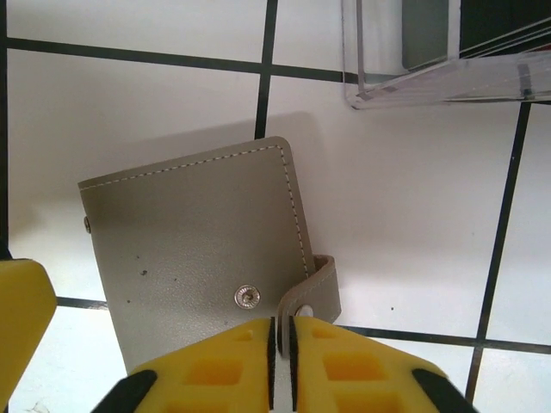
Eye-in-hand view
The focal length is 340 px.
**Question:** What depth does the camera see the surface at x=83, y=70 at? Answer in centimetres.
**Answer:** 12.7

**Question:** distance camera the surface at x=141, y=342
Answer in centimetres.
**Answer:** 12.6

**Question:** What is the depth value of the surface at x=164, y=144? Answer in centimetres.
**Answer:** 13.1

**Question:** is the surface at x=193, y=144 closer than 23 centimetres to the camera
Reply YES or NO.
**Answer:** YES

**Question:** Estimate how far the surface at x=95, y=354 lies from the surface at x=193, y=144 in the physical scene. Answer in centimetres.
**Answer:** 9.8

